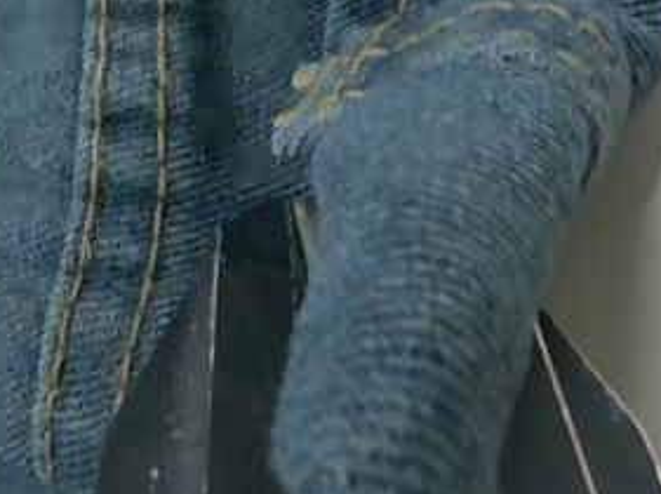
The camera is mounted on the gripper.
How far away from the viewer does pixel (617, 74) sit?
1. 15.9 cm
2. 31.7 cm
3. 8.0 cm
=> 3
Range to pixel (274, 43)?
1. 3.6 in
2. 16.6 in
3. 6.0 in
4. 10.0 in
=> 1
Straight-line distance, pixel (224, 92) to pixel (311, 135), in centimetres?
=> 1.4 cm
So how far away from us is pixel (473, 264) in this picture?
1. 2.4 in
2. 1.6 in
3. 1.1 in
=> 1
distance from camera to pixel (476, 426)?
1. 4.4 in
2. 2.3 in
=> 2
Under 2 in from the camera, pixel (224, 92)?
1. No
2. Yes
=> 1
